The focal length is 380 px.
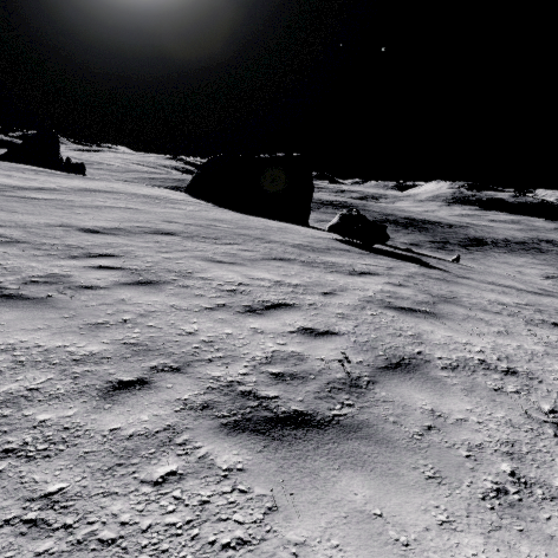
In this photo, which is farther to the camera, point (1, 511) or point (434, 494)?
point (434, 494)

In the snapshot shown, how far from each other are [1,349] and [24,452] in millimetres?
1613

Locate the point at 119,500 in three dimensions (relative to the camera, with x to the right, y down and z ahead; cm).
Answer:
(-86, 120, 226)

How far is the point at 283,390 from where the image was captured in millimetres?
3501

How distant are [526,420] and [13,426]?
409 centimetres

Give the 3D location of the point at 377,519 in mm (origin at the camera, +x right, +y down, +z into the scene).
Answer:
(578, 1369, 2251)

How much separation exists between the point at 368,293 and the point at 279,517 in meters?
5.34

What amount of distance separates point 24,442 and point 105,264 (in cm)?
494

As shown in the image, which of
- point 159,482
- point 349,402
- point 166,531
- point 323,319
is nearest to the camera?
point 166,531

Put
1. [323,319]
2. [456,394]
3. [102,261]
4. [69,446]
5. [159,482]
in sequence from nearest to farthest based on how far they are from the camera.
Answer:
1. [159,482]
2. [69,446]
3. [456,394]
4. [323,319]
5. [102,261]

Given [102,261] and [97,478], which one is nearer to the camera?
[97,478]

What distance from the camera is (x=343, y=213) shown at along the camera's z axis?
16.8 metres

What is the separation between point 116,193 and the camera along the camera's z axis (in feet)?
76.1

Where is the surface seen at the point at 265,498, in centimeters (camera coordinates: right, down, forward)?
(-7, 127, 235)

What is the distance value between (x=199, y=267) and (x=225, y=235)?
5.20 meters

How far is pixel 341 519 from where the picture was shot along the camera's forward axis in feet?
7.33

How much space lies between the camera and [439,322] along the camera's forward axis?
6052mm

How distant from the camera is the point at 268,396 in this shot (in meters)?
3.39

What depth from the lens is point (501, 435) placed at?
10.3ft

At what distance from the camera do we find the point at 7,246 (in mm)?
7904

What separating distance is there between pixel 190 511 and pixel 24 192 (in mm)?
20764

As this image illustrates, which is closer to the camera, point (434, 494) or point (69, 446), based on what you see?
point (434, 494)

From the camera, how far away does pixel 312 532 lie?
214 centimetres
